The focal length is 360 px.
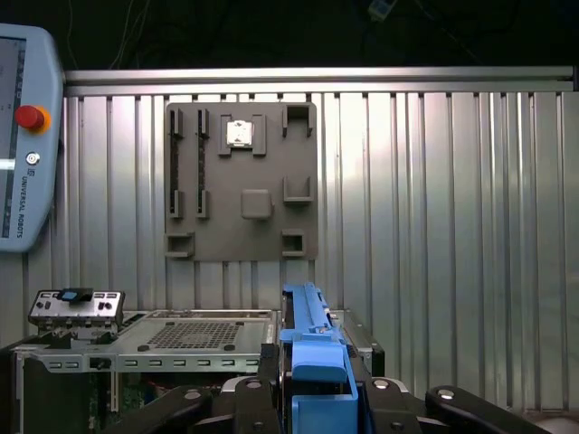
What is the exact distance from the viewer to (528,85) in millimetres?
508

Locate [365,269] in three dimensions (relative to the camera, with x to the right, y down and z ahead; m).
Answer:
(0.106, 0.067, 0.502)

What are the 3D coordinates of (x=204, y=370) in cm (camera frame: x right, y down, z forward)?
(-7.7, 13.4, 32.2)

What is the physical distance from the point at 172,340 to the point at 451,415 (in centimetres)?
31.5

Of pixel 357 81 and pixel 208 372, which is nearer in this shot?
pixel 208 372

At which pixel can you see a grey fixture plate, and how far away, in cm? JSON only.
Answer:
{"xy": [242, 181], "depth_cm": 49.0}

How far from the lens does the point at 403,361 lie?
0.50m

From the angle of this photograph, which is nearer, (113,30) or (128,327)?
(128,327)

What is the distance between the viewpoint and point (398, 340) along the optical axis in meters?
0.50

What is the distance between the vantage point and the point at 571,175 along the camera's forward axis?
0.51 m

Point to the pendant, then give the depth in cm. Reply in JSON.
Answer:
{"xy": [23, 136], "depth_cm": 45.9}

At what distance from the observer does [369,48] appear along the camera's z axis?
1.35 meters

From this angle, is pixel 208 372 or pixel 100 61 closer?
pixel 208 372

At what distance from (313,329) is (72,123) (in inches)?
19.65

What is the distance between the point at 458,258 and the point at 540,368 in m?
0.20

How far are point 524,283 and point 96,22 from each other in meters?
1.60

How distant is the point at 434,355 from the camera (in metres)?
0.50

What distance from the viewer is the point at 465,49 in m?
1.35

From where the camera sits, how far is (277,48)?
1.34 meters
